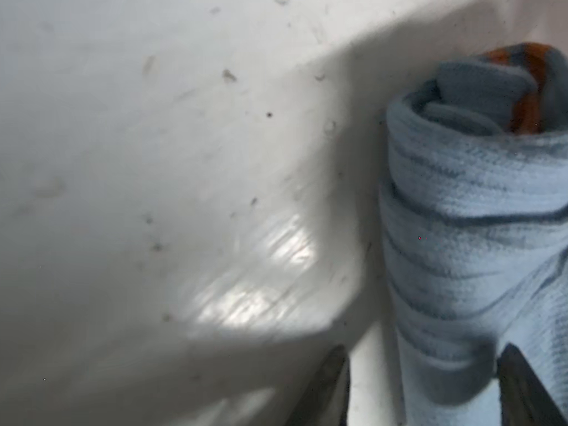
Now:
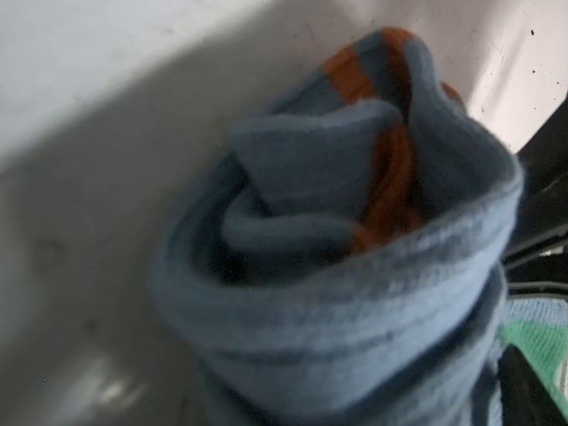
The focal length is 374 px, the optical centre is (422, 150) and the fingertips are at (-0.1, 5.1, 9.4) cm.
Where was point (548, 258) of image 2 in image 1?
out of view
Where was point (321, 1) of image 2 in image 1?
[474, 2]
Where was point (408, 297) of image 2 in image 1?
[526, 164]
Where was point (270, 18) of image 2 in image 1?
[443, 11]
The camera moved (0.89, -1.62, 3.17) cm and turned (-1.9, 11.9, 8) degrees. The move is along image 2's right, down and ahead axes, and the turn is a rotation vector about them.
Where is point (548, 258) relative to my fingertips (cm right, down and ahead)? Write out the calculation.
In image 1: out of view, so can't triangulate
Depth by eye ≈ 10.4 cm
Right of the camera ≈ 3.5 cm
Down from the camera ≈ 2.8 cm
From the fingertips = (right, down, depth) - fingertips = (3.5, 2.8, 10.4) - (-0.1, 5.1, 9.4) = (3.6, -2.3, 1.0) cm
Between the fingers? no
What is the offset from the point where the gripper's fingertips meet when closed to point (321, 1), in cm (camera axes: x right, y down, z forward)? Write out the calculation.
In image 1: (474, 2)
Lens distortion: small
Without the rotation = (474, 2) rotated by (1.9, -11.9, -8) degrees = (374, -13)
Disparity in x = 374 - 321 = 53 px
Pixels from centre = 374 - 422 = -48 px
Depth = (focal length · move right - pixels from centre · move ahead) / disparity = (374 · 0.89 - (-48) · 3.17) / 53 = (332.86 - (-152.16)) / 53 = 485.02 / 53 = 9.2 cm
Right of the camera ≈ -2.5 cm
Down from the camera ≈ -3.4 cm
From the fingertips = (right, down, depth) - fingertips = (-2.5, -3.4, 9.2) - (-0.1, 5.1, 9.4) = (-2.4, -8.5, -0.2) cm
Between the fingers? no
